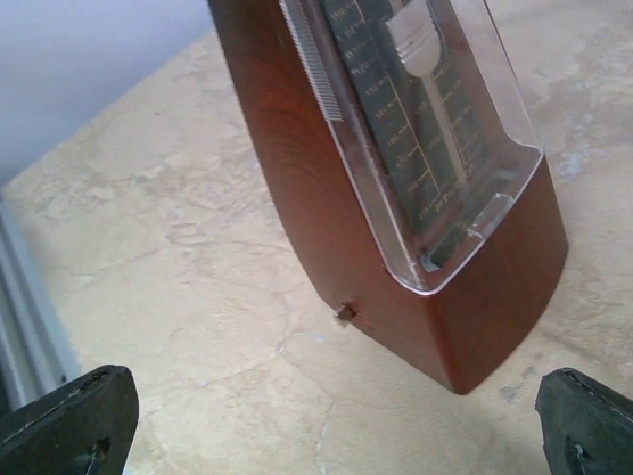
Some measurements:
So how far away from us is point (55,252) in this picture? Roughly is fine. Spell it out.

Thirty-nine centimetres

How long would a straight line from point (526,41) to point (188,125) be? Roughly is fine. Spell it out.

Thirty-one centimetres

Please compare point (240,340) and point (188,125) and say which is nearer to the camera.

Point (240,340)

Which one's nearer, point (327,411) or point (121,1)?

Point (327,411)

What's the depth of point (526,41) in this frame? Roughly is fine. Spell it out.

Thirty-two centimetres

